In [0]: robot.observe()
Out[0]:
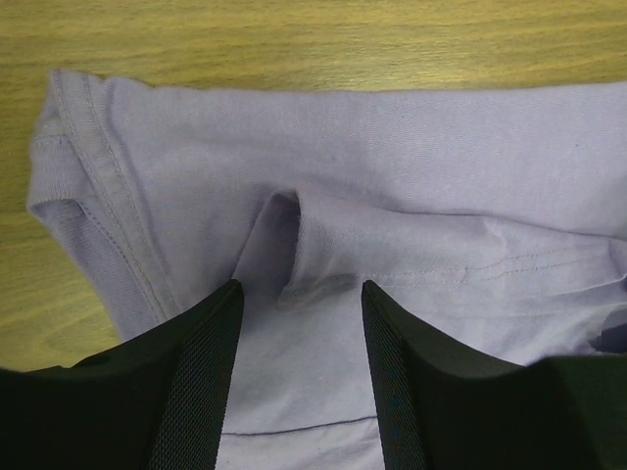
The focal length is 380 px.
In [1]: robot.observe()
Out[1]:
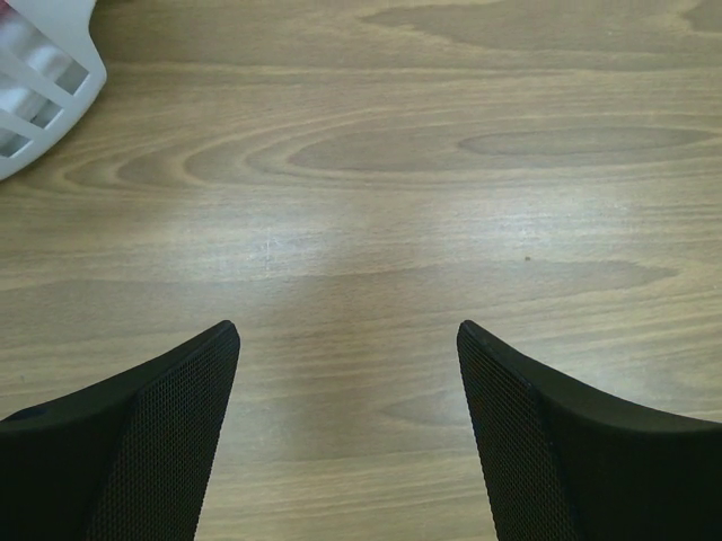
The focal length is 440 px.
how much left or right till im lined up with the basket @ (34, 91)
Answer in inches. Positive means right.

-5

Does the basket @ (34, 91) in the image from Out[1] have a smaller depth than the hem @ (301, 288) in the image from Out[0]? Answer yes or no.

no

